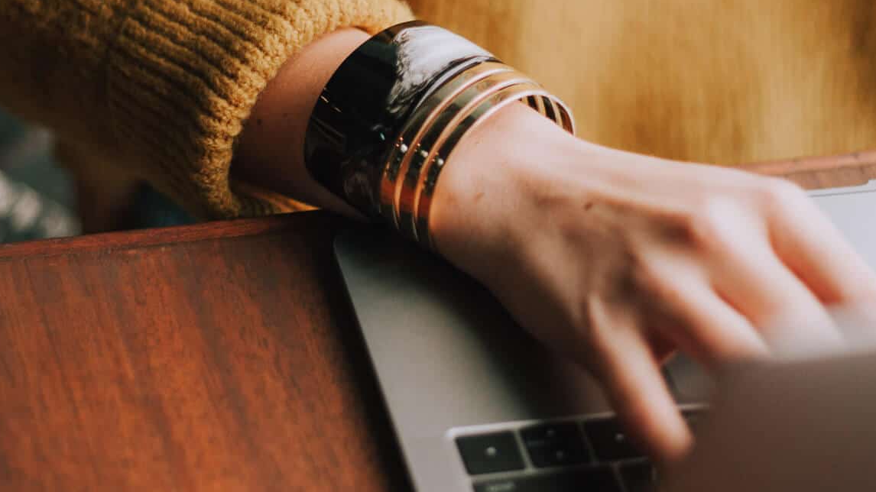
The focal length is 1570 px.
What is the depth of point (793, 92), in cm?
75.7
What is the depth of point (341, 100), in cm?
48.3
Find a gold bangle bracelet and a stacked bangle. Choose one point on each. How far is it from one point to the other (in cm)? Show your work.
Gold bangle bracelet: at (423, 125), depth ≈ 47.2 cm
Stacked bangle: at (409, 118), depth ≈ 47.4 cm
Difference in the image plane ≈ 0.5 cm
Depth difference = 47.4 - 47.2 = 0.2 cm
Total distance = √(difference in the image plane² + depth difference²) = √(0.5² + 0.2²) = 0.5 cm
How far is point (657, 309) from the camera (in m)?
0.422
